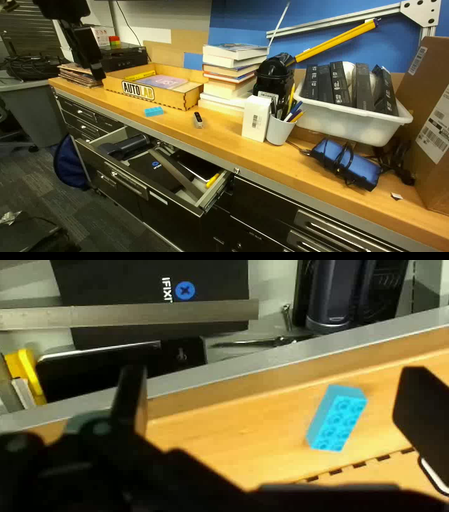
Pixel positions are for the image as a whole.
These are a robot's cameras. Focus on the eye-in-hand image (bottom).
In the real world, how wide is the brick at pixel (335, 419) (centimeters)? 4.0
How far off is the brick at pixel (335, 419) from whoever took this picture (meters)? 0.452
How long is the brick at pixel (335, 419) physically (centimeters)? 7.3
